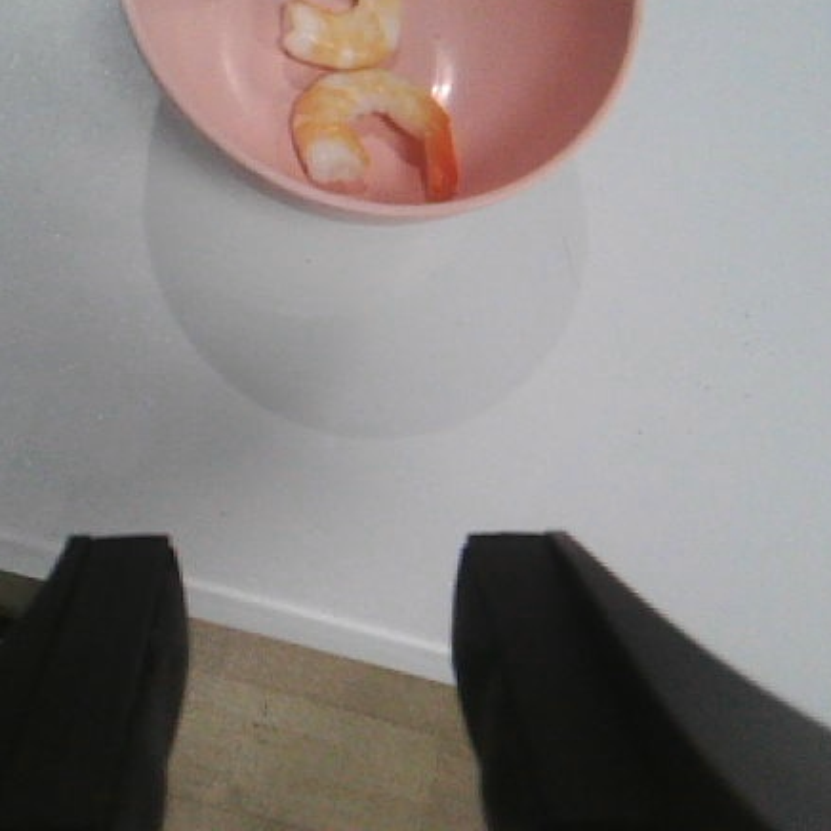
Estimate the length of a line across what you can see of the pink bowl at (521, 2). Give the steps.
Real span ≈ 12.0 cm
Opposite edges: (151, 66), (624, 66)
Apparent span = 624 - 151 = 473 px
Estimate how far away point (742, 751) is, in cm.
7.2
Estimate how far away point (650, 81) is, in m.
0.310
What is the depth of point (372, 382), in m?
0.279
